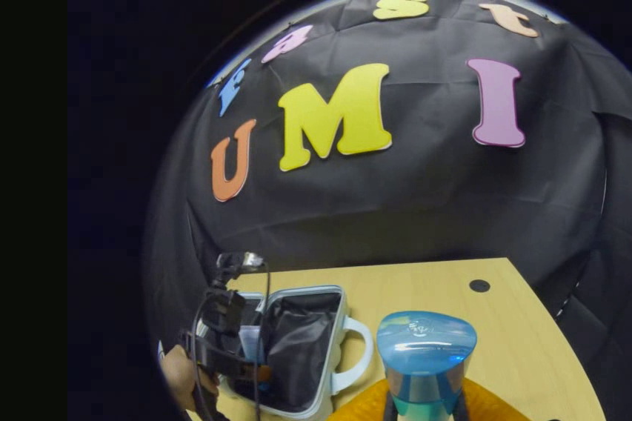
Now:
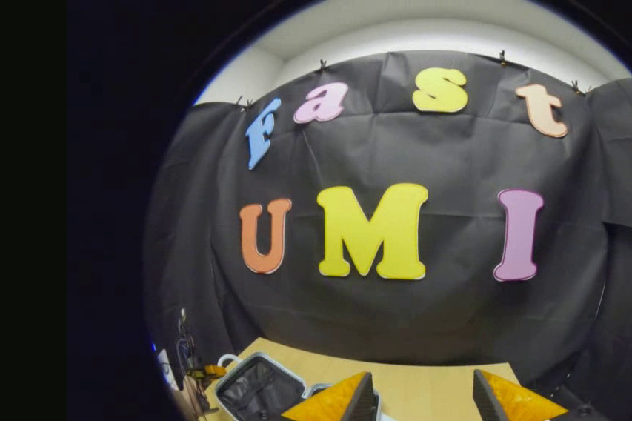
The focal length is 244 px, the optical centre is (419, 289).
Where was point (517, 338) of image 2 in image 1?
[514, 224]
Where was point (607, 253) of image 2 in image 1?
[603, 142]
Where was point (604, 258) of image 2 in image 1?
[601, 146]
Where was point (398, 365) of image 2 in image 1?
[375, 265]
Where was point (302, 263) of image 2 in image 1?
[265, 169]
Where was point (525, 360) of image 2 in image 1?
[527, 253]
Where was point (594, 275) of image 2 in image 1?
[592, 159]
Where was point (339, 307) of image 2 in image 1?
[305, 203]
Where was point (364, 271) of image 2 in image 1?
[324, 153]
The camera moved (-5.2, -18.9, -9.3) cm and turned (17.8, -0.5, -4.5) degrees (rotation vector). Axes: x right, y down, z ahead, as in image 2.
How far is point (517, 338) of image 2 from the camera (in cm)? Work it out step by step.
Same point in image 1: (514, 224)
Lens distortion: too large to triangulate
Estimated depth ≈ 82.5 cm
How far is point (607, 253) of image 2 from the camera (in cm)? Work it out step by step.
Same point in image 1: (603, 142)
Lens distortion: too large to triangulate
Estimated depth ≈ 72.1 cm
